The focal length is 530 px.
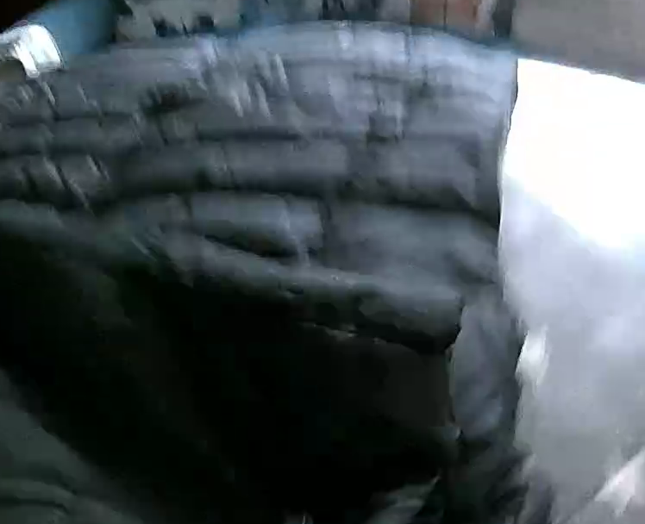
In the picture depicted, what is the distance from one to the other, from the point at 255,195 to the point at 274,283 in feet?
0.412

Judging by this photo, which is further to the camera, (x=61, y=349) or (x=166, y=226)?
(x=166, y=226)

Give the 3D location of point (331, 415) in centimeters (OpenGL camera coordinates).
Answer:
(0.2, -4.2, -14.3)

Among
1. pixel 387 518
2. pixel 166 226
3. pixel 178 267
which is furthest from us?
pixel 166 226

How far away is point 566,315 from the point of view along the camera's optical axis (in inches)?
10.61

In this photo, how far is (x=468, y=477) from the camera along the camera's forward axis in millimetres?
148

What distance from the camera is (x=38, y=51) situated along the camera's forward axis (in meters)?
1.591

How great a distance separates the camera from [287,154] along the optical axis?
298 millimetres

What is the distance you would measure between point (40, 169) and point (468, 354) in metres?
0.302

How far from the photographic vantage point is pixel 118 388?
0.174 metres

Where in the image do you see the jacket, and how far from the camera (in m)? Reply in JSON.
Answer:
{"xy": [124, 327], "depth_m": 0.180}

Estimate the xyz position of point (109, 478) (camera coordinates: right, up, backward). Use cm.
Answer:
(-7.5, -7.1, -16.3)

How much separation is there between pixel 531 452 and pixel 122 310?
0.178m

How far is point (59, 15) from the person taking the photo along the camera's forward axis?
172.6 centimetres

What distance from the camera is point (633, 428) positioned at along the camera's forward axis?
213mm

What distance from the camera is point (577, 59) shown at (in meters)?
1.665

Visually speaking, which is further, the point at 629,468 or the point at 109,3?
the point at 109,3

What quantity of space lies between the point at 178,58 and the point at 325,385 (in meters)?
0.429
